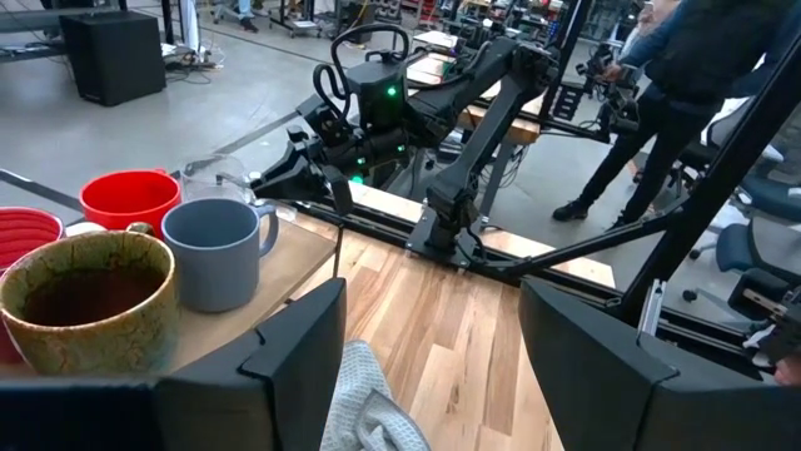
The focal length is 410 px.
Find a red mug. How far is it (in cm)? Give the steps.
Pixel: (129, 196)
Edge pixels: (82, 189), (172, 206)
Size in the image = √((172 − 82)² + (206 − 189)²) = 92 px
Real size ≈ 8.5 cm
Distance = focal length × real size / size in the image = 410 × 8.5 / 92 = 37.9 cm
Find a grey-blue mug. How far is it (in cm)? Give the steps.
Pixel: (209, 226)
Edge pixels: (213, 198), (240, 305)
Size in the image = √((240 − 213)² + (305 − 198)²) = 110 px
Real size ≈ 11.3 cm
Distance = focal length × real size / size in the image = 410 × 11.3 / 110 = 42.1 cm
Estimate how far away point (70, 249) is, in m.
0.298
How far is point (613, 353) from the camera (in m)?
0.067
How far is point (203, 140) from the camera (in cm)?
264.4
